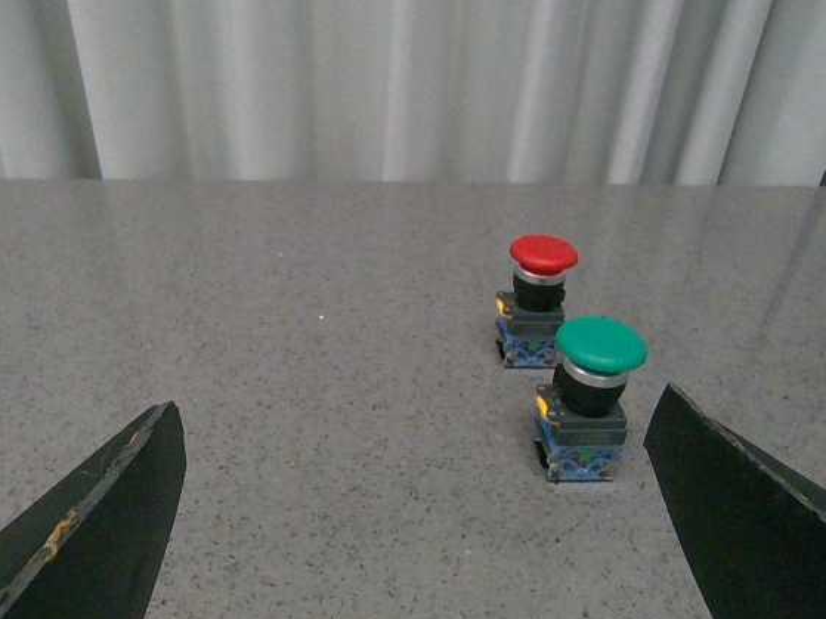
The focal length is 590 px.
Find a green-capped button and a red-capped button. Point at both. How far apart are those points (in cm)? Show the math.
Green-capped button: at (605, 346), depth ≈ 25.8 cm
Red-capped button: at (541, 254), depth ≈ 33.7 cm
Difference in the image plane ≈ 4.5 cm
Depth difference = 33.7 − 25.8 = 7.9 cm
Total distance = √(difference in the image plane² + depth difference²) = √(4.5² + 7.9²) = 9.1 cm
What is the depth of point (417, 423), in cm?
32.5
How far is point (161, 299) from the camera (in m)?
0.445
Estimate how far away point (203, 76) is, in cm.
64.5
